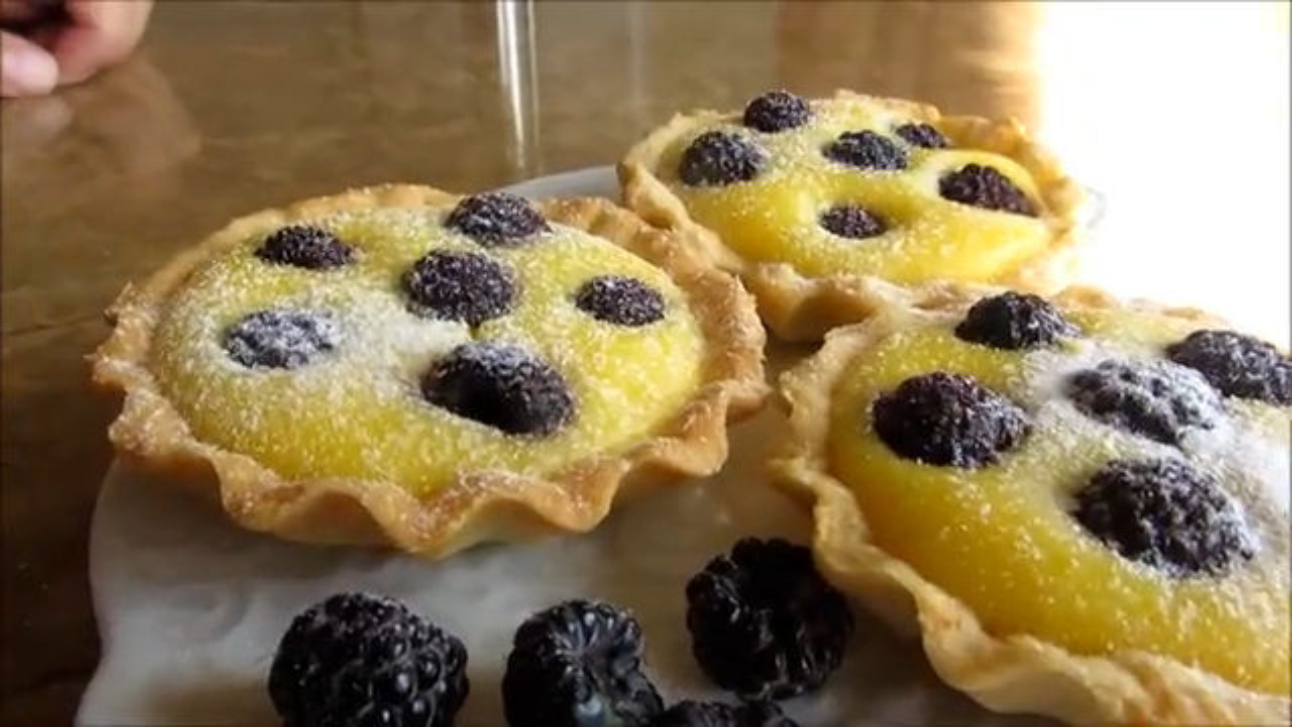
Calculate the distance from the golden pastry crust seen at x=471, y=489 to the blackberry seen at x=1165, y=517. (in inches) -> 3.7 inches
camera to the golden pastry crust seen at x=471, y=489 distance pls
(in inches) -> 13.6 inches
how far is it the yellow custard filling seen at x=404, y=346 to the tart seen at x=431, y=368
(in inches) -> 0.3 inches
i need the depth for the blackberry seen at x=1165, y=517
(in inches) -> 12.9 inches
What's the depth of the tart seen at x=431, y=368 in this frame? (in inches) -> 14.4 inches
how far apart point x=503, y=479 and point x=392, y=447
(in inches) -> 0.7 inches
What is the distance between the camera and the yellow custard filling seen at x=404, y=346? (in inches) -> 14.6 inches
